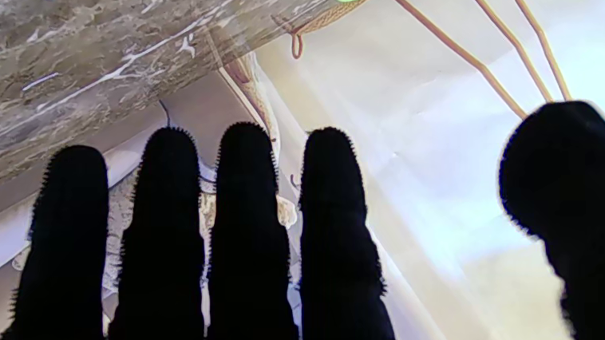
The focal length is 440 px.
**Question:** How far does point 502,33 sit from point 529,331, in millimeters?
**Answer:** 418mm.

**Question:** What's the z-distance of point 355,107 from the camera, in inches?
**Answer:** 23.7in.

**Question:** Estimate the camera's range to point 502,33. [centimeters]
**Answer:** 70.1cm.

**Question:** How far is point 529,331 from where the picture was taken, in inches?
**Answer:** 23.4in.

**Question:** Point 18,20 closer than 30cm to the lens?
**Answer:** Yes.

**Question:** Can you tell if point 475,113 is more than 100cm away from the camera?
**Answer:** No.

